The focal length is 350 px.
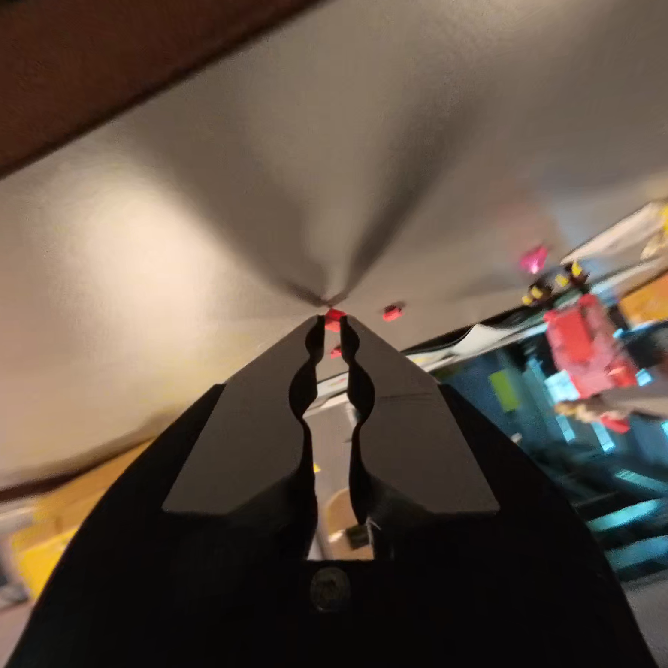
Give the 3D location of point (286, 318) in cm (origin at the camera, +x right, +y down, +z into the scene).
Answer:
(-2.1, -0.6, 15.7)

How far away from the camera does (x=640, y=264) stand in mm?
359

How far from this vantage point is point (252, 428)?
0.08 metres

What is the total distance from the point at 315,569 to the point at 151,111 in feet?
0.24

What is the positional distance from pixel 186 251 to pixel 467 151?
7.6cm

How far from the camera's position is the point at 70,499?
1.090 ft

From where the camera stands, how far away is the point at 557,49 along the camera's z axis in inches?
2.80

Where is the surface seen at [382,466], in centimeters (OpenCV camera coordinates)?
(1.0, 2.8, 7.1)

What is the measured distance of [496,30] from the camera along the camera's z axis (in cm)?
6.3

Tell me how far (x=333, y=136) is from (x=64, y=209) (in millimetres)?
52

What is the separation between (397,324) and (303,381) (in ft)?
0.50

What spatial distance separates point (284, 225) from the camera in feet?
0.30

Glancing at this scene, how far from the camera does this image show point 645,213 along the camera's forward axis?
0.19 meters

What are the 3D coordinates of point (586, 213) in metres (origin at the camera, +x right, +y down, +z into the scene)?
(0.117, -0.055, 0.163)

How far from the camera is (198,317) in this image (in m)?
0.12

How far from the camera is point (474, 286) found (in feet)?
0.70

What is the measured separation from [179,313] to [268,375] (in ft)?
0.14

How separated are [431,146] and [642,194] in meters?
0.15
